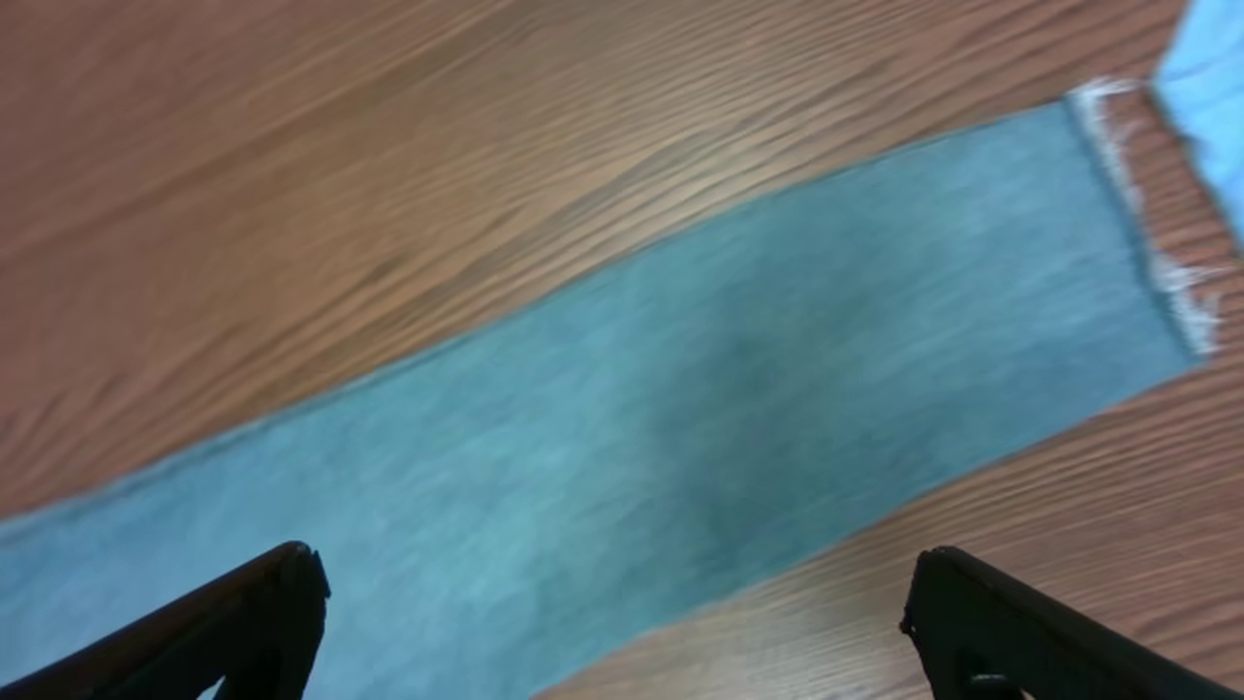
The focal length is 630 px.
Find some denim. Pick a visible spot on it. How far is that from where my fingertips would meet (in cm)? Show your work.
Where the fingertips would meet: at (615, 578), depth ≈ 9.5 cm
Denim: at (576, 473), depth ≈ 32.6 cm
Forward = object depth - fingertip depth = 32.6 - 9.5 = 23.1 cm
Right of the fingertips ≈ -2.0 cm
Down from the fingertips ≈ 3.0 cm
Straight-line distance = sqrt(forward^2 + right^2 + down^2) = sqrt(23.1^2 + (-2.0)^2 + 3.0^2) = 23.4 cm
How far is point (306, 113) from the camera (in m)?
0.347
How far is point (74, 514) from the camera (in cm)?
37.7
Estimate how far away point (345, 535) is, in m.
0.347
